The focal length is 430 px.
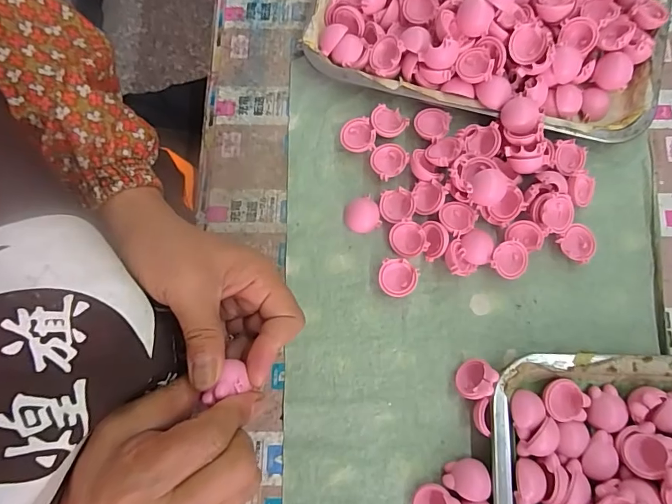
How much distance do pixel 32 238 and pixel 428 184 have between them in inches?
10.19

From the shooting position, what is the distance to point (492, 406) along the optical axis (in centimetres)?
29.6

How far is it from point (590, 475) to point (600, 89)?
305 mm

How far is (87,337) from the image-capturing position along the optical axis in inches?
9.46

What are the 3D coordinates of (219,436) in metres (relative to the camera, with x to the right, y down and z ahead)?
(-0.060, 0.097, 0.235)

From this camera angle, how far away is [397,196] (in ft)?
1.151

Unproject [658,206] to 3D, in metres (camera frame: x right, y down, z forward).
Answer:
(0.269, -0.038, 0.335)

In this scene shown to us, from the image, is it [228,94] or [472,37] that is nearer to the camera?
[472,37]

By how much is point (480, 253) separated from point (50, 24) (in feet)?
1.103

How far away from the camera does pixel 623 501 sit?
0.259 m

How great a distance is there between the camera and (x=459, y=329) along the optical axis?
332 mm

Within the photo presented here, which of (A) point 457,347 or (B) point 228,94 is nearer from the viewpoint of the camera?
(A) point 457,347

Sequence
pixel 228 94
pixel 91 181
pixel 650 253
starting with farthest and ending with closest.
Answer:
pixel 228 94 → pixel 650 253 → pixel 91 181

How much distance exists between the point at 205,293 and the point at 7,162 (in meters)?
0.114

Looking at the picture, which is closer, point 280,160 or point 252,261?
point 252,261

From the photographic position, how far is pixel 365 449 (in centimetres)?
32.1

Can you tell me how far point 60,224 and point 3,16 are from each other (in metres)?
0.154

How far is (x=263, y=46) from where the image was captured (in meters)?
0.401

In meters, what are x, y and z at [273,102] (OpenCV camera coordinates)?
(-0.053, -0.132, 0.387)

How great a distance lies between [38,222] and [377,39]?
27.7 centimetres

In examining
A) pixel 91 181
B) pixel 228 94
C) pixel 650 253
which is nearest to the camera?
pixel 91 181

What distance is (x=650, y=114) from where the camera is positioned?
33.1 centimetres

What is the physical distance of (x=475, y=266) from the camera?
335 mm
